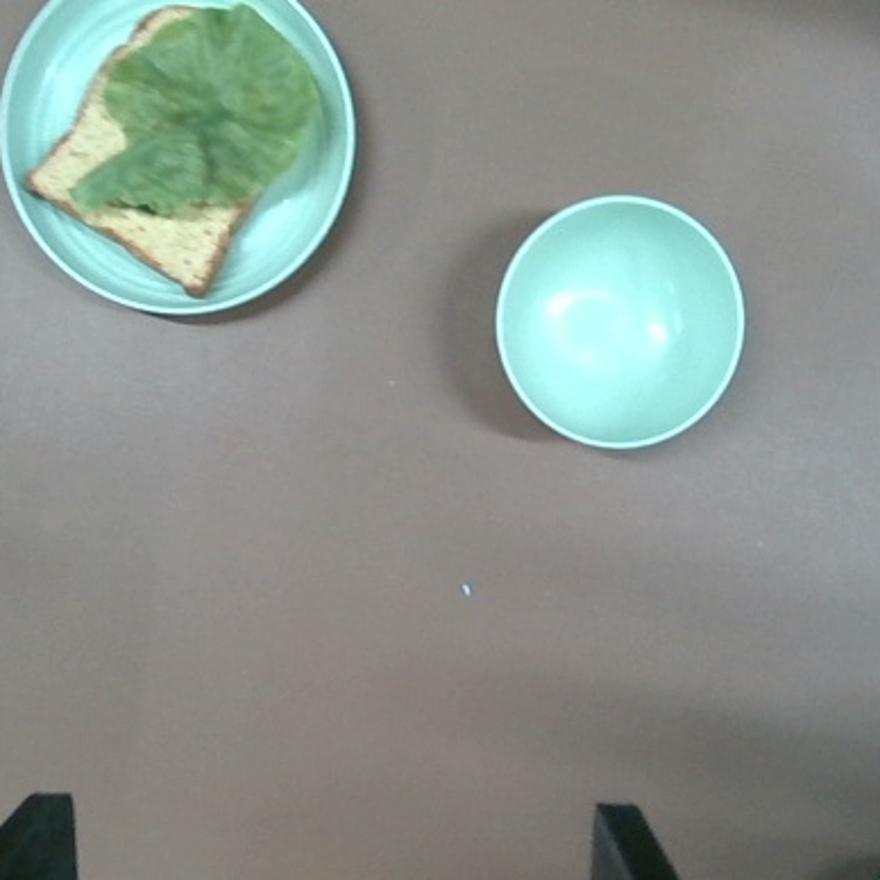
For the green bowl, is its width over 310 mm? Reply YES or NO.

NO.

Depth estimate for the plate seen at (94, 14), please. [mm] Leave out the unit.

498

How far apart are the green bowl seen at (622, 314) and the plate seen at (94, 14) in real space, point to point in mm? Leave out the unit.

349

